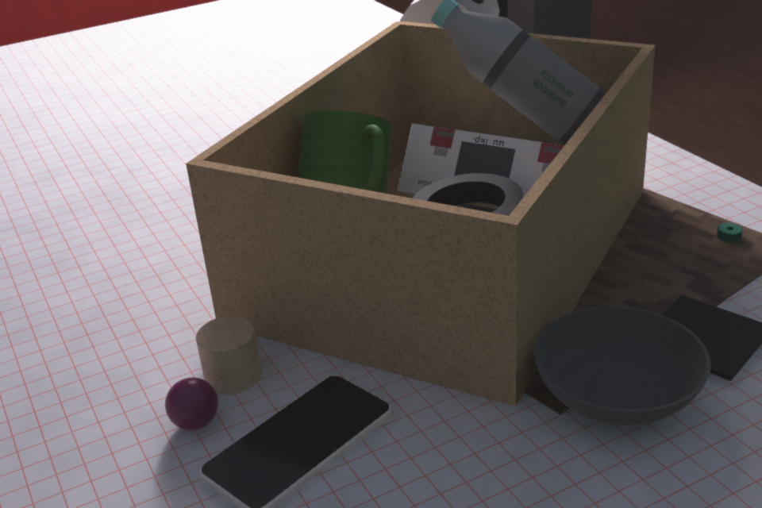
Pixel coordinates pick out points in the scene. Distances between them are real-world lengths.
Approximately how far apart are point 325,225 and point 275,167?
6.68 inches

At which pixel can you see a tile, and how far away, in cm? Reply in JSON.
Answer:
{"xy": [719, 333], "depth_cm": 83.0}

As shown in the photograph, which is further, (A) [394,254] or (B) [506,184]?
(B) [506,184]

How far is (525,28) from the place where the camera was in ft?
8.843

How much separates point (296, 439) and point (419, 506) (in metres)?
0.117

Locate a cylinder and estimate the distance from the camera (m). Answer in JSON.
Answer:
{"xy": [229, 354], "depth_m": 0.794}

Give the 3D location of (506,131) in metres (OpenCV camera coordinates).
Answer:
(0.145, -0.142, 1.104)

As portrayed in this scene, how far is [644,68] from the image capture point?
0.961 metres

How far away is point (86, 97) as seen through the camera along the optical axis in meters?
1.451

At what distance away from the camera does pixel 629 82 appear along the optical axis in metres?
0.914

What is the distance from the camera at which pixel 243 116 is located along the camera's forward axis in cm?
134.4

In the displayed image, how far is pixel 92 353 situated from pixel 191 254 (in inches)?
7.13

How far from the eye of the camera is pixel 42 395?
0.833 metres

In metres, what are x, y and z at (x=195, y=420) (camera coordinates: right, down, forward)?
(-0.148, 0.132, 0.758)

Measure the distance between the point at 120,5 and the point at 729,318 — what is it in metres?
3.634

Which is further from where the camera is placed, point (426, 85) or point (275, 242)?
point (426, 85)

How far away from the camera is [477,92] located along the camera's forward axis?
43.15 inches

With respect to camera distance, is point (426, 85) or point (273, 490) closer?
point (273, 490)

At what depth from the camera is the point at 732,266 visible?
0.929 m
